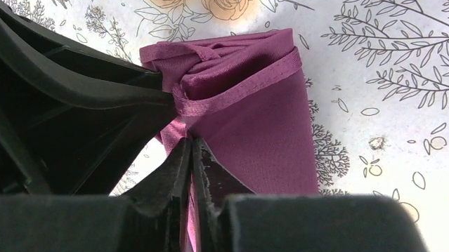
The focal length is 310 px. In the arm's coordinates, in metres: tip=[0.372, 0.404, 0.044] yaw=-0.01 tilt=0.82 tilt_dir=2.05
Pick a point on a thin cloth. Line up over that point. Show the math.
Thin cloth: at (235, 82)
Going straight down, the gripper lands at: (220, 127)
Offset right in the picture: about 0.020 m
Offset up in the picture: about 0.031 m
Picture right, in the arm's axes = (cos(yaw), sin(yaw)) = (cos(-0.01), sin(-0.01)) = (1.000, -0.010)
Picture up, in the arm's axes = (-sin(yaw), cos(yaw)) = (0.010, 1.000)
Move = offset right * picture right + offset up * picture up = 0.020 * (1.000, -0.010) + 0.031 * (0.010, 1.000) = (0.020, 0.031) m
Target = tip + move = (0.372, 0.404) + (0.020, 0.031) = (0.392, 0.435) m
Distance to move = sqrt(0.020^2 + 0.031^2) = 0.037 m
Lined up to begin with (within 0.02 m)? 0.037 >= 0.02, so no
